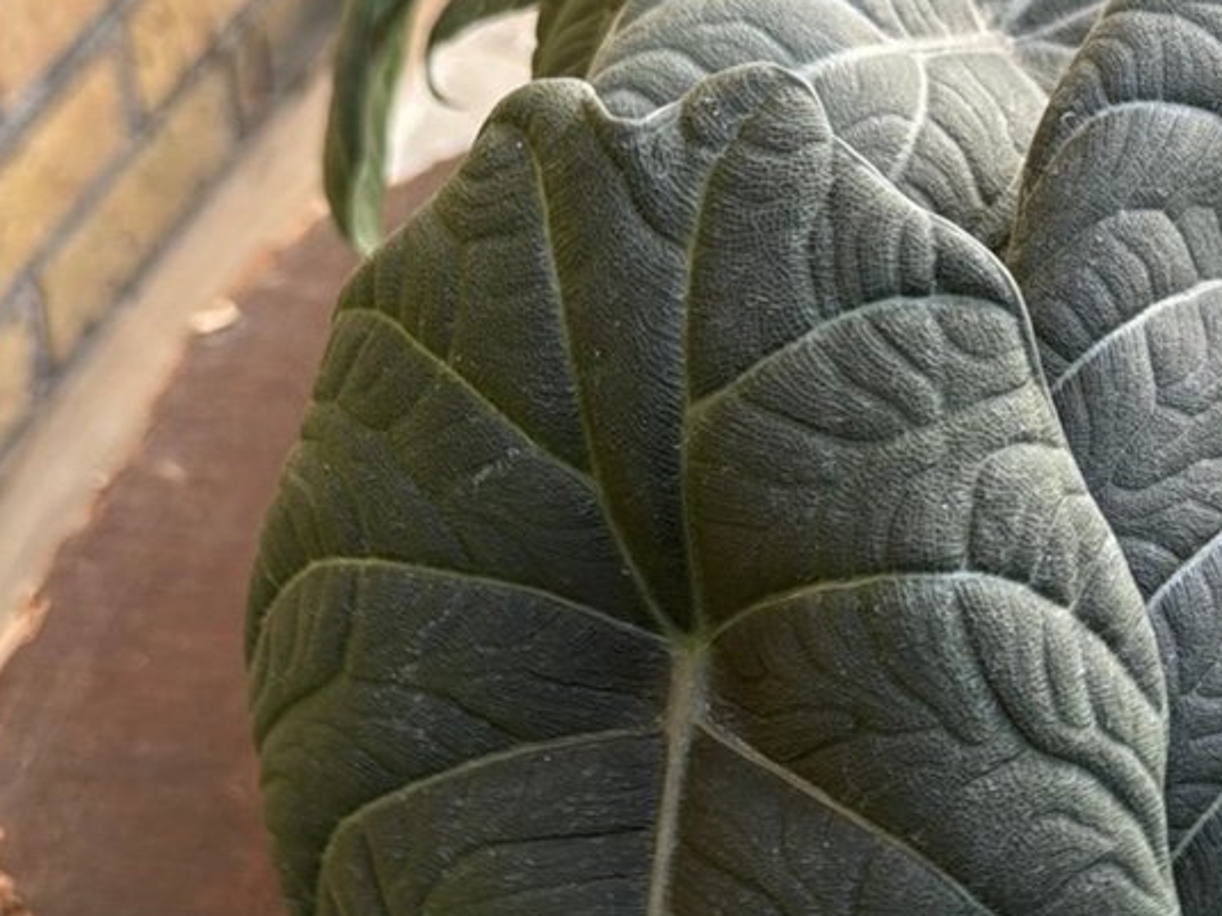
Depth to the yellow brick at (138, 213), please.
Answer:
about 1.41 m
